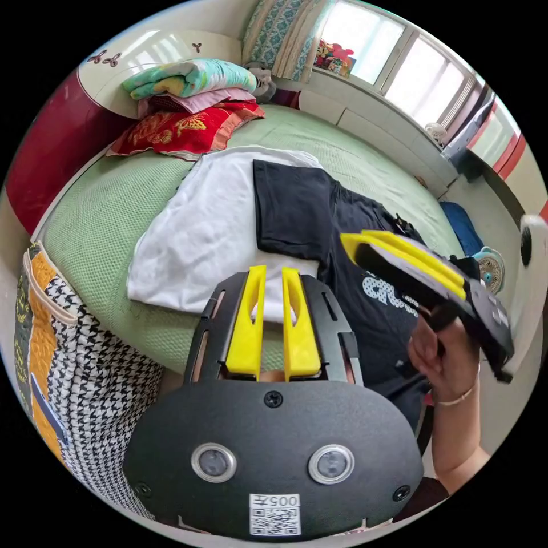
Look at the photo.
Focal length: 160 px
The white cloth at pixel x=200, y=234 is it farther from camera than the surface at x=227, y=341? yes
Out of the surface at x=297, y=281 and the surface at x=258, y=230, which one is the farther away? the surface at x=258, y=230
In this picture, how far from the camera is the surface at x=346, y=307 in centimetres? 25.3 centimeters
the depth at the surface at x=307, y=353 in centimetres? 6.7 centimeters
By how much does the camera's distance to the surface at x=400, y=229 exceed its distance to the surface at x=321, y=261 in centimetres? 13.5 centimeters
